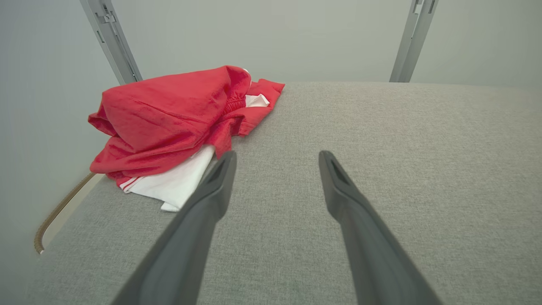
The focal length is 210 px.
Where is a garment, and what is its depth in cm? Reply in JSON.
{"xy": [164, 115], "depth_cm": 23.6}
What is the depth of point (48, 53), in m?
0.465
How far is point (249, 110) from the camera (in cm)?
30.7
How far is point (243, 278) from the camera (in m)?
0.178
